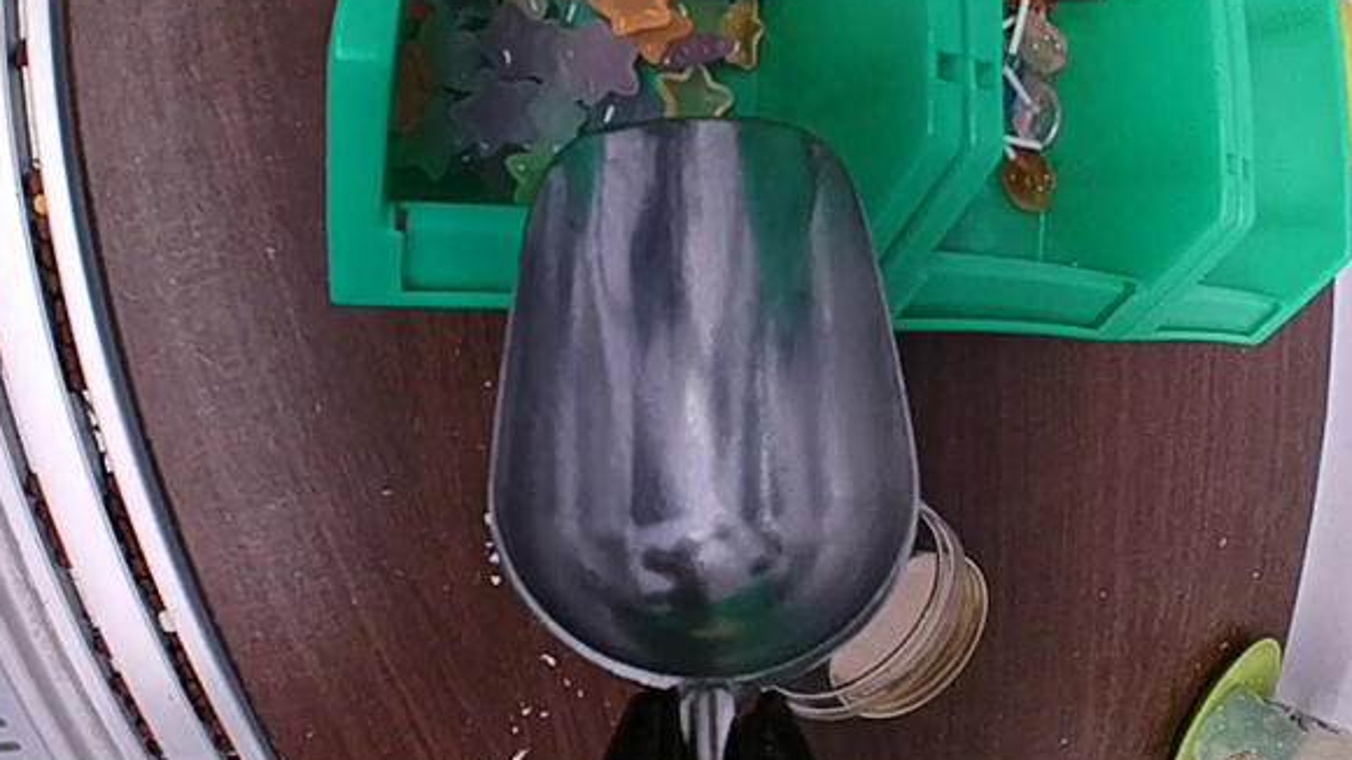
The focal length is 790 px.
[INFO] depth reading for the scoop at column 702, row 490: 8.9 cm
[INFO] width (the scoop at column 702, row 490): 5.4 cm
